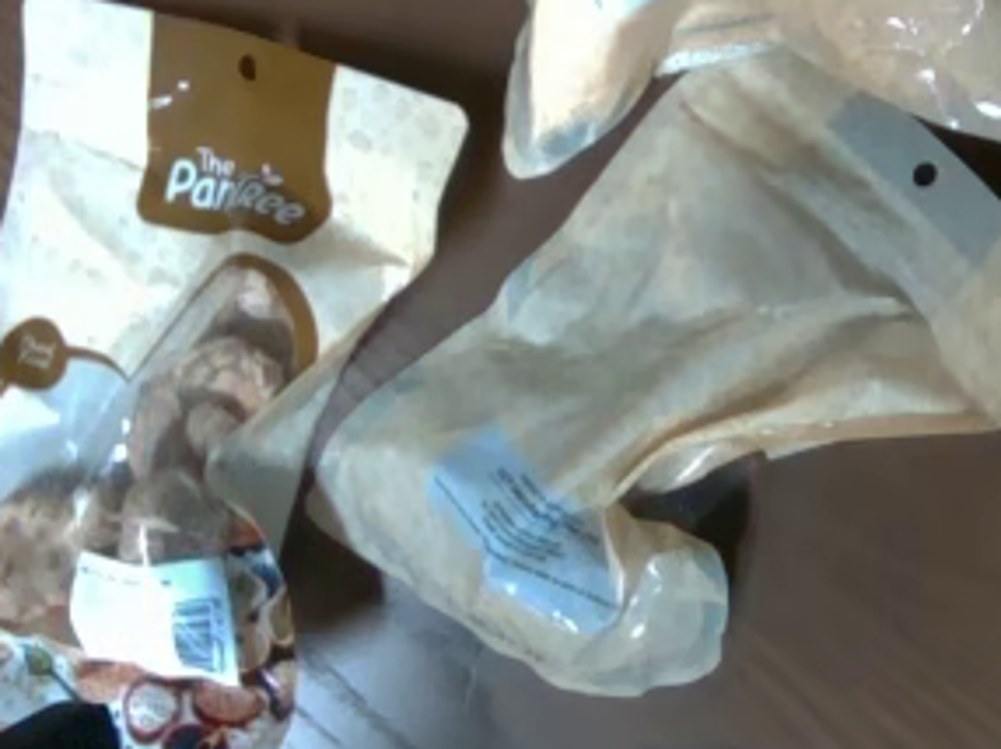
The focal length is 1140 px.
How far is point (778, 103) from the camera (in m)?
0.362
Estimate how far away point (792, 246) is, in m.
0.344
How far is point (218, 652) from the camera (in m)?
0.325
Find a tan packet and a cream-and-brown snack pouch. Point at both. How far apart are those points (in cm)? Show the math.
Tan packet: at (789, 295), depth ≈ 33.6 cm
Cream-and-brown snack pouch: at (229, 162), depth ≈ 35.8 cm
Offset across the image ≈ 17.8 cm
Depth offset = 35.8 - 33.6 = 2.2 cm
Total distance = √(offset across the image² + depth offset²) = √(17.8² + 2.2²) = 17.9 cm
